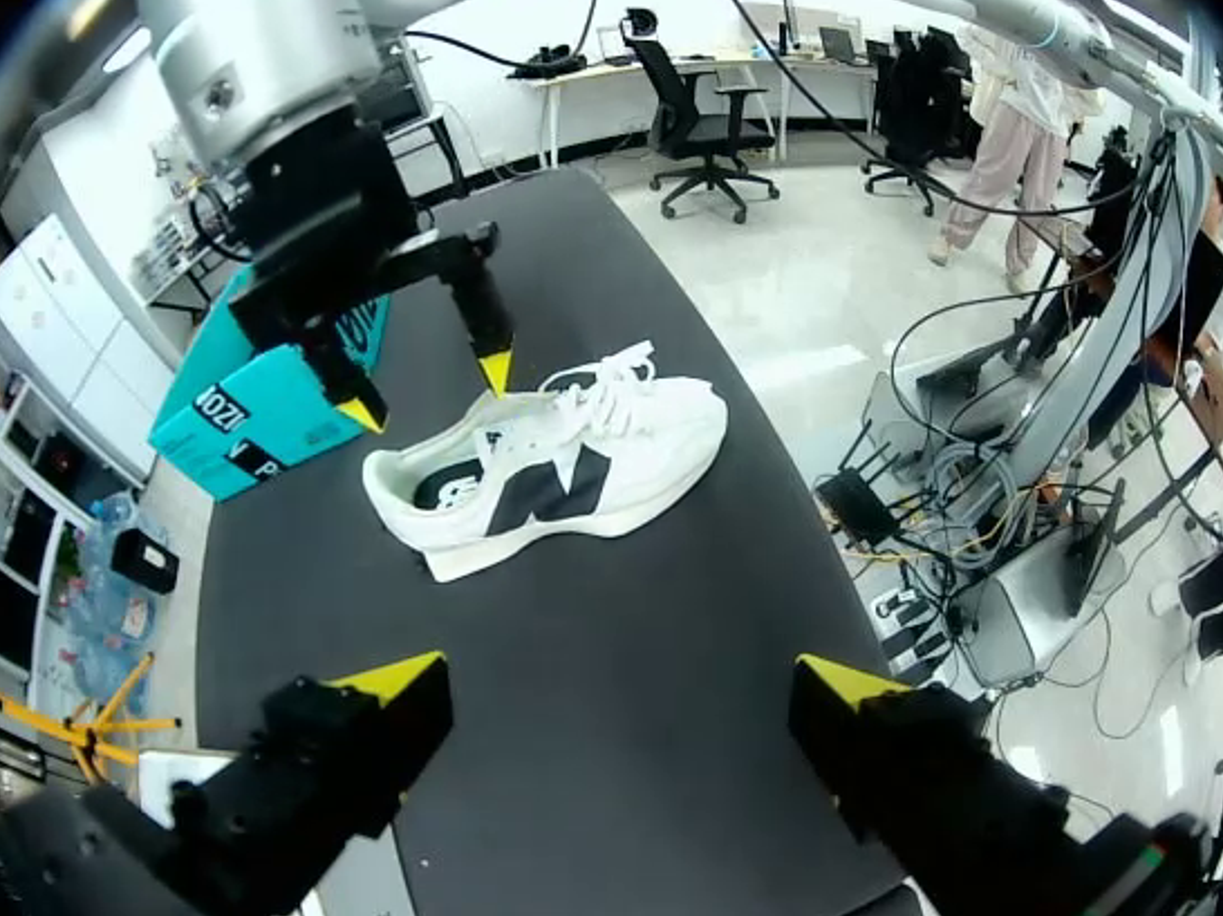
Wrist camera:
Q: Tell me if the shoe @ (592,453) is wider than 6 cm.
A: yes
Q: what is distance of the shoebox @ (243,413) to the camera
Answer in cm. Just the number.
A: 39.8
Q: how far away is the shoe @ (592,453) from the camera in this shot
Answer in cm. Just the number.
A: 34.3
